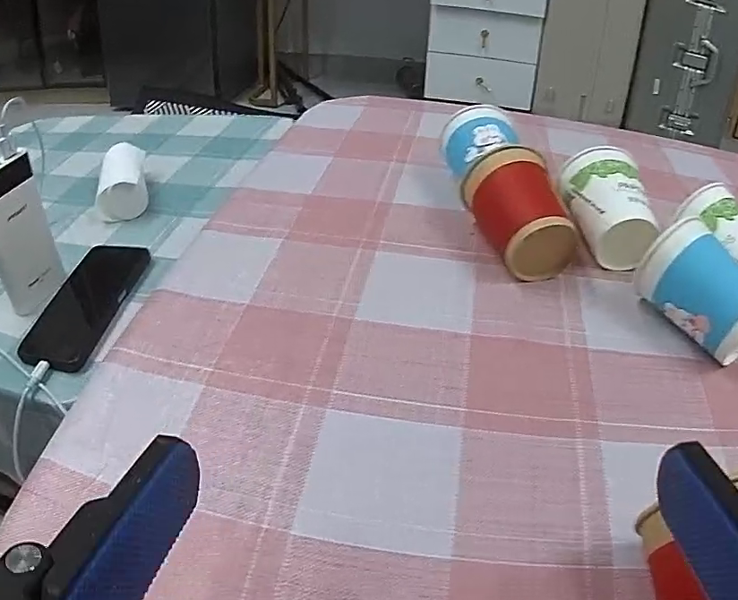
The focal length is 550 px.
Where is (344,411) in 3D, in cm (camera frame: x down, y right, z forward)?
(6.1, -1.4, 29.8)

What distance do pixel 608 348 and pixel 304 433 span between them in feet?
0.648

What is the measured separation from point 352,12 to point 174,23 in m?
0.706

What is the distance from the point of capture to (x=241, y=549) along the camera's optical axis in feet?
0.763

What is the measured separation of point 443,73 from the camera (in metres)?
1.631

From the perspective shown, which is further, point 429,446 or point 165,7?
point 165,7

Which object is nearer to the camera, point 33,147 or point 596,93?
point 33,147

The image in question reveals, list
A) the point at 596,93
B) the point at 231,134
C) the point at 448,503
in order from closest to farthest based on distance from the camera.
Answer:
the point at 448,503 < the point at 231,134 < the point at 596,93

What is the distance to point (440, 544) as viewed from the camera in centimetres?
23.4

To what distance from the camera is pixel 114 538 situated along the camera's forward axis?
8.0 cm

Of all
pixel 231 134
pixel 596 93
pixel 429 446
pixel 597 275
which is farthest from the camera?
pixel 596 93

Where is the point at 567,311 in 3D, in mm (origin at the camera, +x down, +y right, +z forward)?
(8, 135, 361)

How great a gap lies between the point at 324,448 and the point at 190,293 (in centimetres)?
16.5

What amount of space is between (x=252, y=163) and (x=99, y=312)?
0.331 metres

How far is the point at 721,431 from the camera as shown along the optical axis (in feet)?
0.893

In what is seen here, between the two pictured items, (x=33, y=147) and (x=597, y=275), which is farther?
(x=33, y=147)

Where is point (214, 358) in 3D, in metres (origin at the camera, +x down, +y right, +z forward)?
(0.036, -0.095, 0.329)

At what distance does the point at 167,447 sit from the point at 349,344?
23.4 centimetres

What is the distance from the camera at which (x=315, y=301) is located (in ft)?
1.216

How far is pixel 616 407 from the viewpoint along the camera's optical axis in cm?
29.3

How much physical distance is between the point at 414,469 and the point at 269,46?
193.2 centimetres

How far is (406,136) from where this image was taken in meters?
0.585

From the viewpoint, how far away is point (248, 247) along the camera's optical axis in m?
0.422
